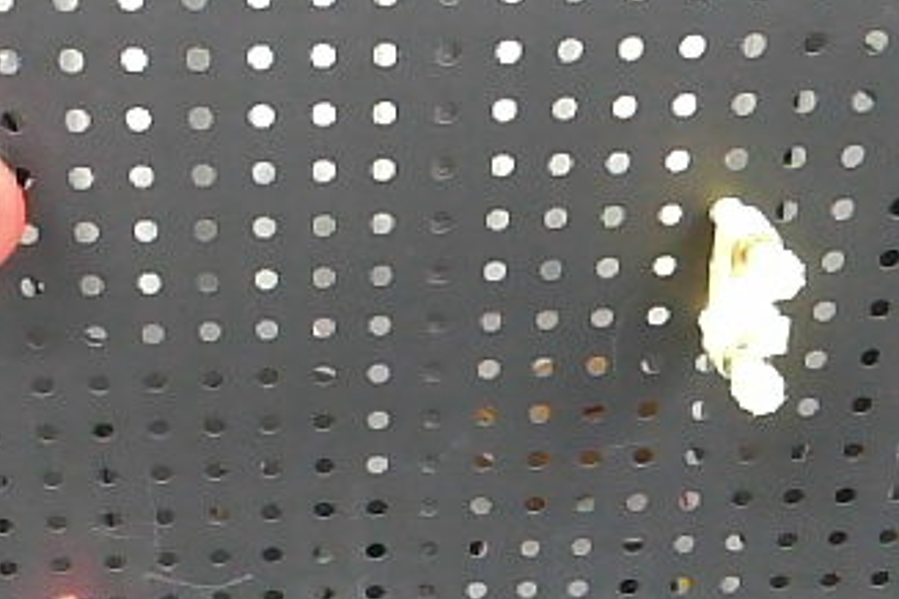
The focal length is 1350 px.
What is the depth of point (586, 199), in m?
0.364
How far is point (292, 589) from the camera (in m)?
0.418
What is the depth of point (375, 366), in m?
0.385
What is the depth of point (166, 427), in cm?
38.9
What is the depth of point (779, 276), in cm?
33.5
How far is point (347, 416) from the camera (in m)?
0.391
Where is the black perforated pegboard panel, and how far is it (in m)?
(372, 48), 0.342 m
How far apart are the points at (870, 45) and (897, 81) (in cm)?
1.4
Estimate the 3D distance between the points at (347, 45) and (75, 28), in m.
0.068
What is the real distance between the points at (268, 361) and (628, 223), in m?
0.107
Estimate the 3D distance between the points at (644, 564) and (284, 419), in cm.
12.3
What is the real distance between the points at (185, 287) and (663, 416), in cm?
14.5
